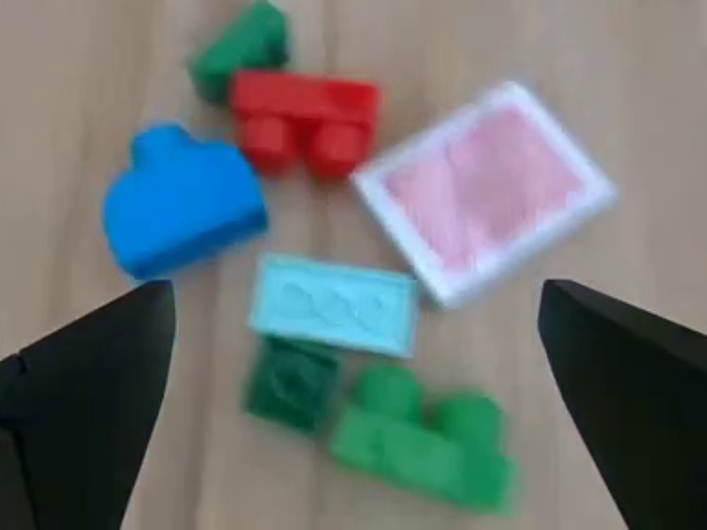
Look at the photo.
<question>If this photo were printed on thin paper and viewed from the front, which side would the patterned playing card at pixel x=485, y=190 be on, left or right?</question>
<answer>right</answer>
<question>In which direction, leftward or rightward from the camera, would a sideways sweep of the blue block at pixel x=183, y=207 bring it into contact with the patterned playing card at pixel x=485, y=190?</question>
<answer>rightward</answer>
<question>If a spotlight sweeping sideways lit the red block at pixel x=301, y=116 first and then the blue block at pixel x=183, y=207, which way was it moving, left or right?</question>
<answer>left</answer>
